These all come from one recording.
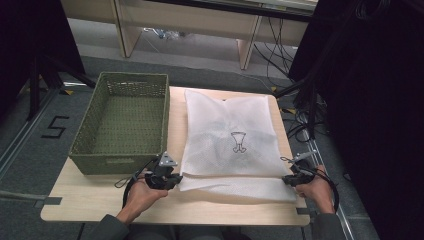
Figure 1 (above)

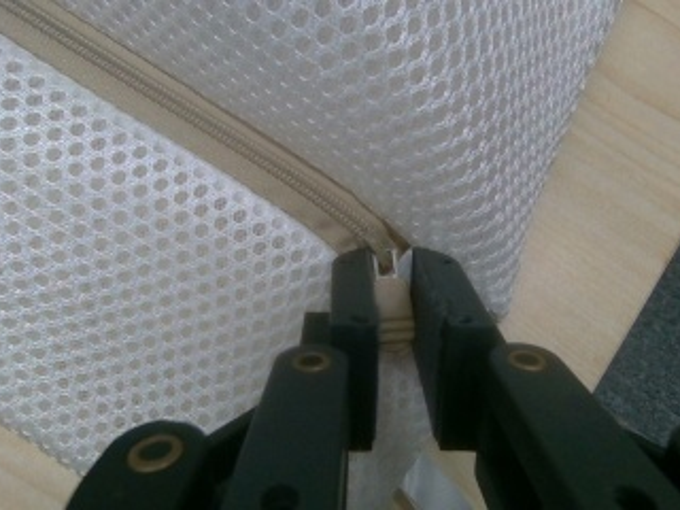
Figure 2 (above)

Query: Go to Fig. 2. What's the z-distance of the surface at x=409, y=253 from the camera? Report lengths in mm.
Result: 97 mm
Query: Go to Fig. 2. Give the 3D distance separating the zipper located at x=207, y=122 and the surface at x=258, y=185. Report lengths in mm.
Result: 17 mm
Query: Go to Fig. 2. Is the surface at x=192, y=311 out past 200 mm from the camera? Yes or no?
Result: No
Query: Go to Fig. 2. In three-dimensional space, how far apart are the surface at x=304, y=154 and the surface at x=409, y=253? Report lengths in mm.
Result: 30 mm
